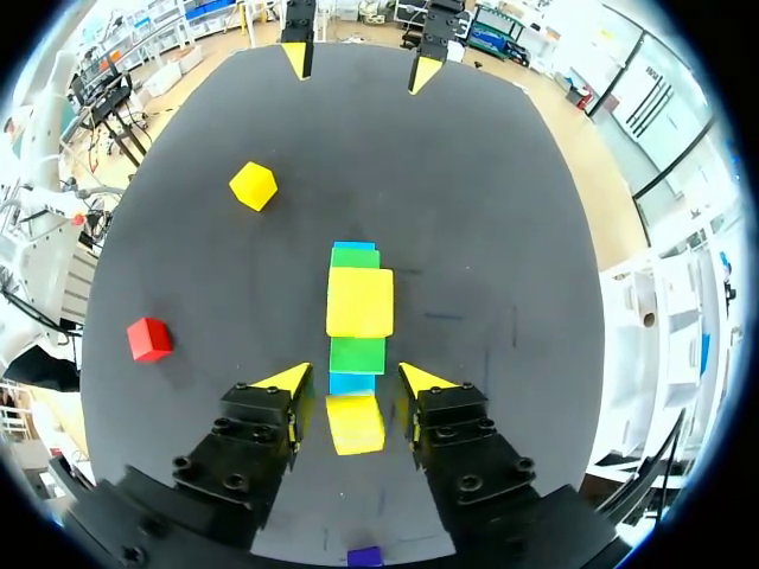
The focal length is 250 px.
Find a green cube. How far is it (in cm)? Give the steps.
Pixel: (351, 355)
Opposite edges: (330, 356), (384, 356)
Apparent size = 384 - 330 = 54 px
True size ≈ 3.0 cm
Distance from the camera = focal length · true size / apparent size = 250 · 3.0 / 54 = 13.9 cm
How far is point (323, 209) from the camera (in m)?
0.224
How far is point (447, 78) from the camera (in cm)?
32.8
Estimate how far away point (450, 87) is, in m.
0.318
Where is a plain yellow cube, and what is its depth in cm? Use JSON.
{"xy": [354, 415], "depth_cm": 13.4}
